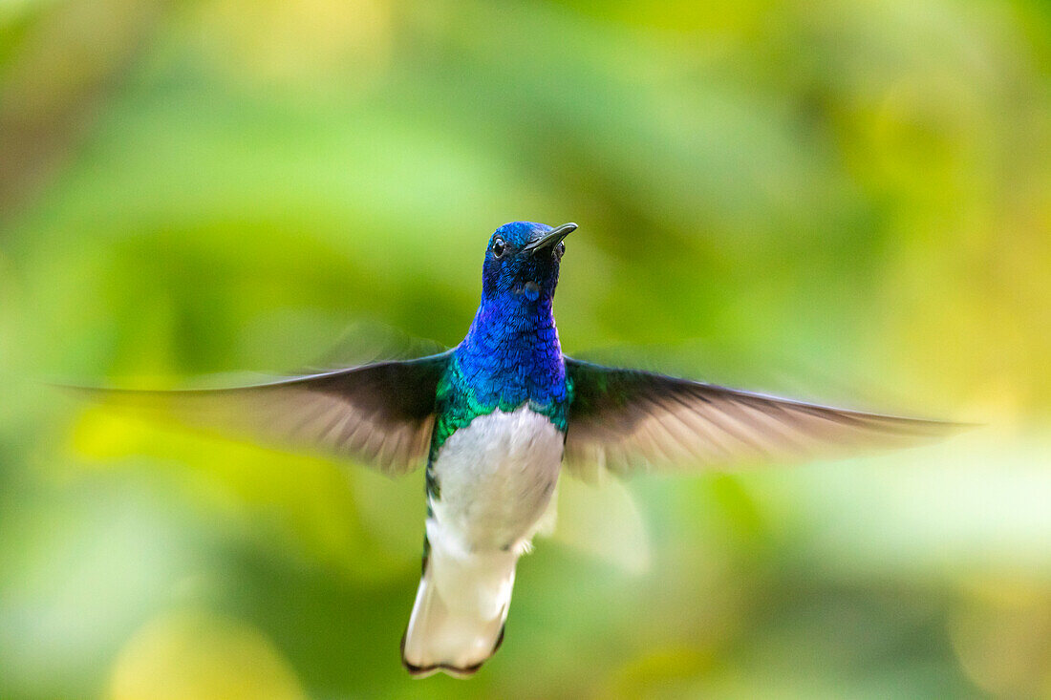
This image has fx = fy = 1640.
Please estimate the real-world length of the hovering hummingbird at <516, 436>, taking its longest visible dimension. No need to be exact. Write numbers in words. fourteen centimetres
